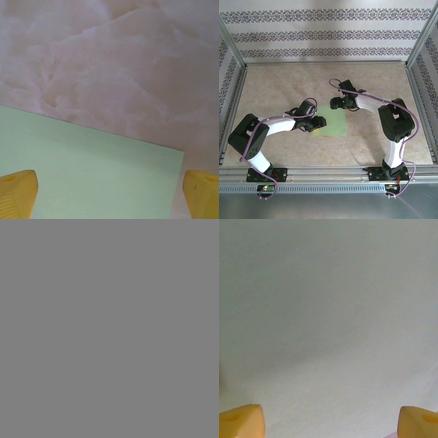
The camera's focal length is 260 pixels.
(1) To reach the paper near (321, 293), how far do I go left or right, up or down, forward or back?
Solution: 0.4 centimetres left / 3.7 centimetres up / 2.7 centimetres forward.
